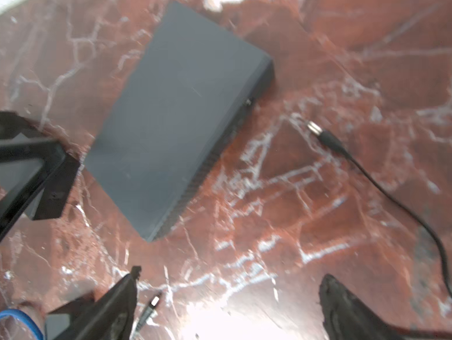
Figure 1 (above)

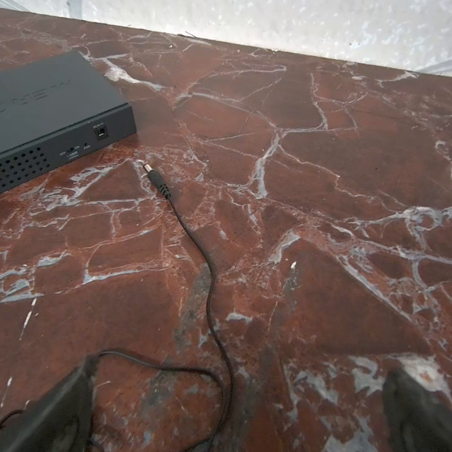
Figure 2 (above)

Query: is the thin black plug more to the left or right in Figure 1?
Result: Right.
